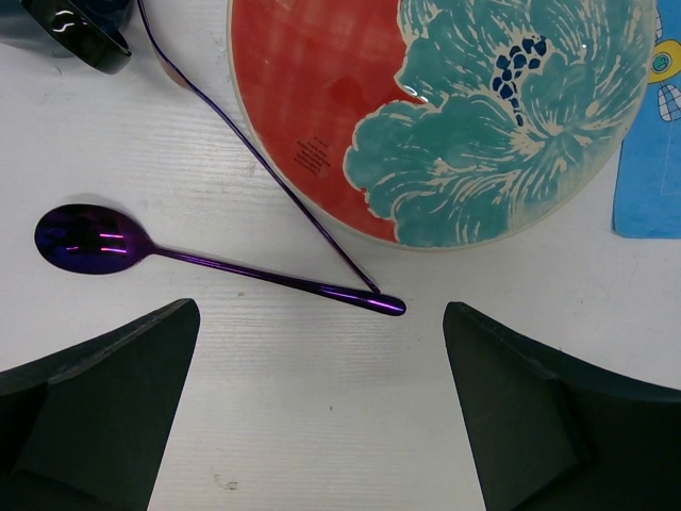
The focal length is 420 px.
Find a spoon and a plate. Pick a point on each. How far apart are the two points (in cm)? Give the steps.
Spoon: pixel (83, 238), depth ≈ 21.6 cm
Plate: pixel (438, 122), depth ≈ 22.6 cm
Difference in the image plane ≈ 19.9 cm
Depth difference = 22.6 − 21.6 = 1.0 cm
Total distance = √(difference in the image plane² + depth difference²) = √(19.9² + 1.0²) = 19.9 cm
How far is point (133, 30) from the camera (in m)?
0.220
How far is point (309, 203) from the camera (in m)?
0.215
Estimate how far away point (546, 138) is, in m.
0.225
